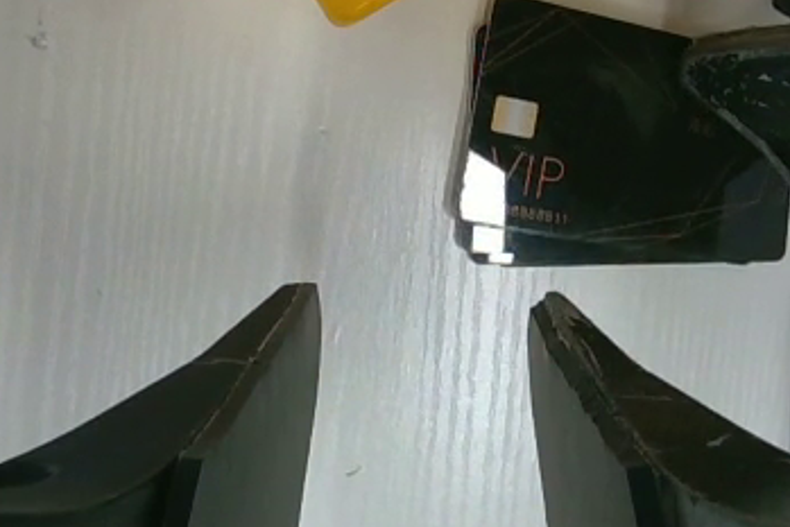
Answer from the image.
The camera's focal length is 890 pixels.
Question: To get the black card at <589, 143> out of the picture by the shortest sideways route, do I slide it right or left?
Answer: right

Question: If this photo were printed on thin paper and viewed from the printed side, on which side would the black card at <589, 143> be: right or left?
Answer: right

